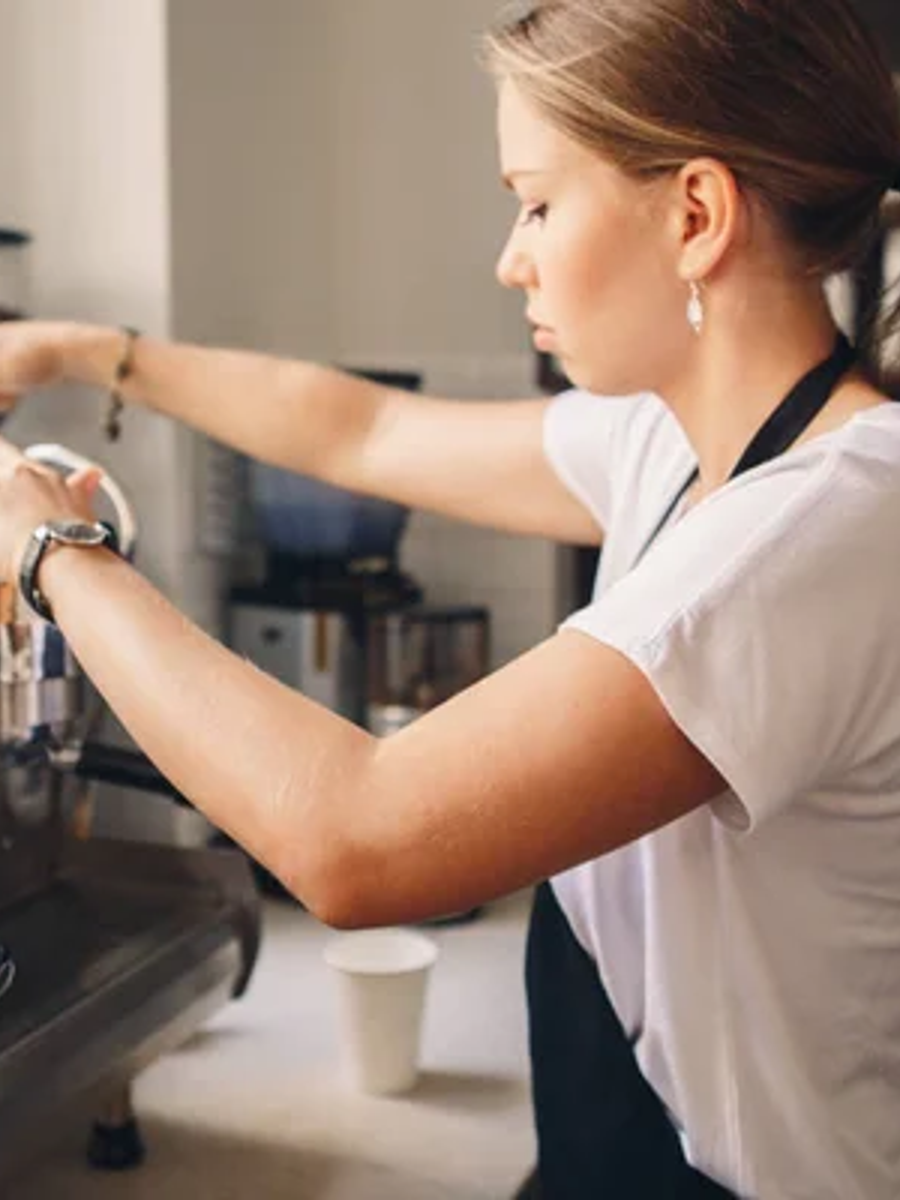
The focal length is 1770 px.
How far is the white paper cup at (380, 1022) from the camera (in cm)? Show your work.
Edge pixels: (380, 929), (380, 1096)
Actual size ≈ 12.5 cm
Size in pixels = 1096 − 929 = 167 px
Distance from the camera = focal length × actual size / size in pixels = 1770 × 12.5 / 167 = 132.5 cm
